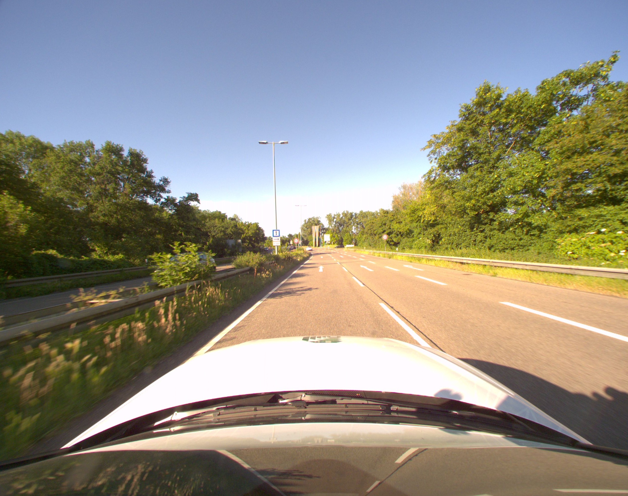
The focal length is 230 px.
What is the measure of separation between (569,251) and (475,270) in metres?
3.88

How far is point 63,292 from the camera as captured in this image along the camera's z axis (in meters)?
11.2

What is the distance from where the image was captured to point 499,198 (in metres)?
18.3

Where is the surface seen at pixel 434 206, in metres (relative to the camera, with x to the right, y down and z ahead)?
(16.24, -5.54, 32.79)

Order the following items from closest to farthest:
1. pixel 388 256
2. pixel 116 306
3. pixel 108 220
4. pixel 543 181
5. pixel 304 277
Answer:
1. pixel 116 306
2. pixel 304 277
3. pixel 543 181
4. pixel 388 256
5. pixel 108 220

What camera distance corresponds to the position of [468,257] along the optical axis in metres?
14.3

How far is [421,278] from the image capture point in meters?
11.1

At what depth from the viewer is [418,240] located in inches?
1171

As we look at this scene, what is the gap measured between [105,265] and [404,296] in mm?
22529

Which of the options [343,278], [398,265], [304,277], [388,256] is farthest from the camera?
[388,256]

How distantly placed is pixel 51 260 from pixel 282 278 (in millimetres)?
16503

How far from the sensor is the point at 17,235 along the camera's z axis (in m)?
13.4

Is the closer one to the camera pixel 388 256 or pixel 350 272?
pixel 350 272

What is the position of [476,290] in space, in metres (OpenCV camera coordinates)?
(5.42, 1.49, 8.04)

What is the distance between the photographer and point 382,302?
21.6 feet

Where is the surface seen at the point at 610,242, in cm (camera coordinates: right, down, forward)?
(1289, -18, 1038)

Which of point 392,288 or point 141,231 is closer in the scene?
point 392,288

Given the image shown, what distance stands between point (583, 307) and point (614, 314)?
0.59 meters

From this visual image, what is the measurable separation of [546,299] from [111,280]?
2063cm

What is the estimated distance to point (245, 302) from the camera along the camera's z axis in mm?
6745

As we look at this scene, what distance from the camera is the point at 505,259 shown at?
37.6ft

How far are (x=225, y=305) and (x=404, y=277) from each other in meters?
8.81

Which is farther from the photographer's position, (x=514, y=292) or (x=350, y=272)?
(x=350, y=272)
